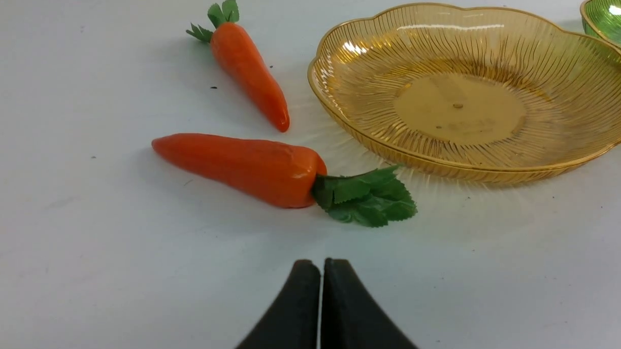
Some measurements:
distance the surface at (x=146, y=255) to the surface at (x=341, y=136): 7 inches
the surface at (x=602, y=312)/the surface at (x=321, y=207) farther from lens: the surface at (x=321, y=207)
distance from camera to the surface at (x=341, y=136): 14 inches
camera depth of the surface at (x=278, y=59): 18 inches
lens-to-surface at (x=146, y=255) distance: 11 inches
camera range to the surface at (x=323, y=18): 21 inches
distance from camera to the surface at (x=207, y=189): 13 inches
